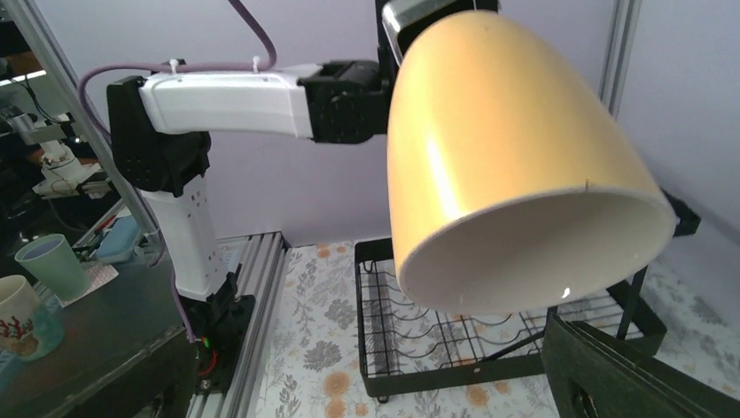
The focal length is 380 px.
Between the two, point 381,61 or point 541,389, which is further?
point 541,389

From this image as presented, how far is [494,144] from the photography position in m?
0.099

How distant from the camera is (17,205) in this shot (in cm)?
299.0

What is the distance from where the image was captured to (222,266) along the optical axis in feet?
1.886

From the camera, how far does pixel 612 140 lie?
0.100m

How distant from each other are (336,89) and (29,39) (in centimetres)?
71.7

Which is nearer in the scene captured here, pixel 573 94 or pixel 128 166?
pixel 573 94

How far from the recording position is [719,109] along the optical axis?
522 millimetres

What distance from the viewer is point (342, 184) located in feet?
2.790

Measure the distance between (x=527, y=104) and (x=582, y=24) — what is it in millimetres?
721

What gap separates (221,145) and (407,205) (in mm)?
768

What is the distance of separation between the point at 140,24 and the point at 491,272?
30.71 inches

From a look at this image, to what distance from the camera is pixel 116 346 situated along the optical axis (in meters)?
0.690

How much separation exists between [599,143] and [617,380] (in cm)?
5.8

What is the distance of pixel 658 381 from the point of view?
0.062m

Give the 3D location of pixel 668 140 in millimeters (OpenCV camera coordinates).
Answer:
(492, -113, 622)

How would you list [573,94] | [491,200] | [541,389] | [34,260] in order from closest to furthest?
[491,200] → [573,94] → [541,389] → [34,260]

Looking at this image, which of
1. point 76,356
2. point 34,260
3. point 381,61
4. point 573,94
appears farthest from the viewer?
point 34,260

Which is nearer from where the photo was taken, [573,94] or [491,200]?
[491,200]

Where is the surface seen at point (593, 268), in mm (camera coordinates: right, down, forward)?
(72, 19, 121)

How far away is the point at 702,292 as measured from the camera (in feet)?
1.948

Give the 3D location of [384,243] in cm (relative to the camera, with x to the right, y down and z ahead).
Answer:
(2.8, 6.9, 75.7)

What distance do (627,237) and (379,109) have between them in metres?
0.220
